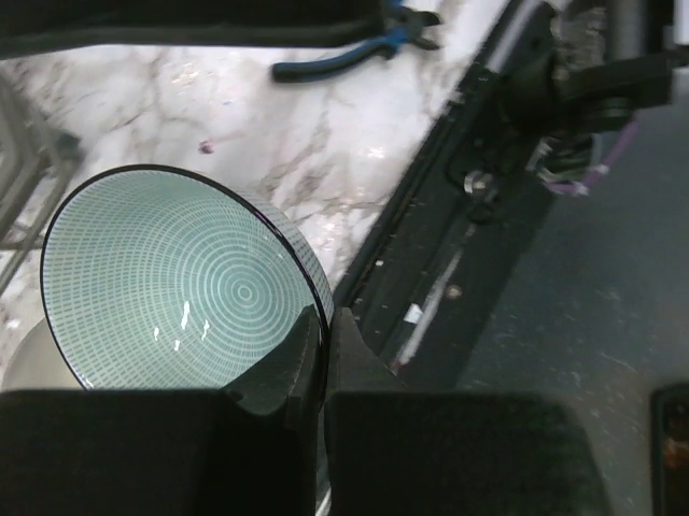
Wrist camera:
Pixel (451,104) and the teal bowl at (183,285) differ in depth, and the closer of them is the teal bowl at (183,285).
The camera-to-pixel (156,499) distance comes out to 0.030 m.
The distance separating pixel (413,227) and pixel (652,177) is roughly 0.291 m.
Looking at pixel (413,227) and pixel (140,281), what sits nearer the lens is pixel (140,281).
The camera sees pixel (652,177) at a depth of 0.449 m.
